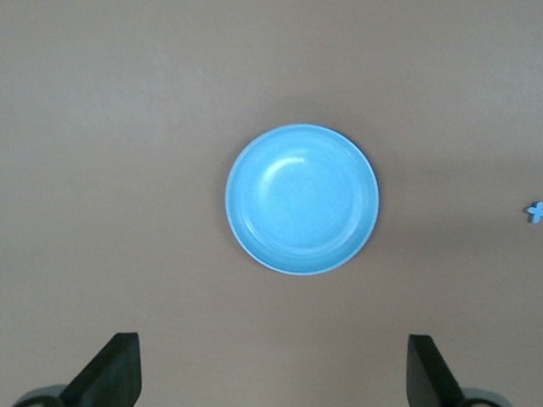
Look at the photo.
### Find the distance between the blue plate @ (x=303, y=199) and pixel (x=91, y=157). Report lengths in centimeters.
29.2 cm.

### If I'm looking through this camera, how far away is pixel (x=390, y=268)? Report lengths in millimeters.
624 mm.

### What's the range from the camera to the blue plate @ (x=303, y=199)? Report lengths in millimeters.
614 mm.

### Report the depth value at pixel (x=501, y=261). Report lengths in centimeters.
61.3 cm.

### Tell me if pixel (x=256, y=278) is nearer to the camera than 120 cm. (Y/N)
Y.

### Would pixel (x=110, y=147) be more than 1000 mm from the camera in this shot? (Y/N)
N.

